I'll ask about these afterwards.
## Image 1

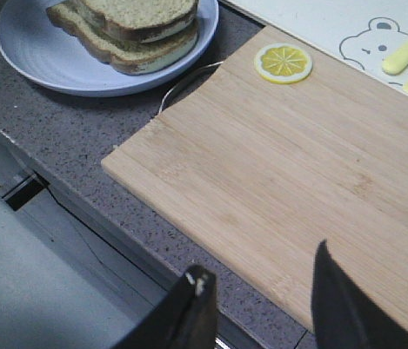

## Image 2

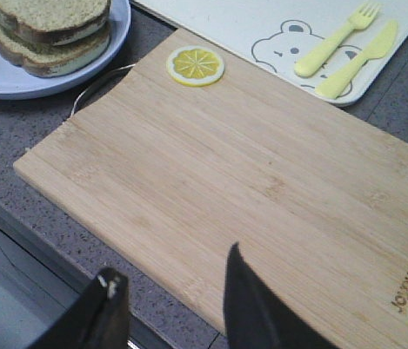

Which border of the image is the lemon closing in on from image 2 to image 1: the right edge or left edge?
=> right edge
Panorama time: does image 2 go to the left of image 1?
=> no
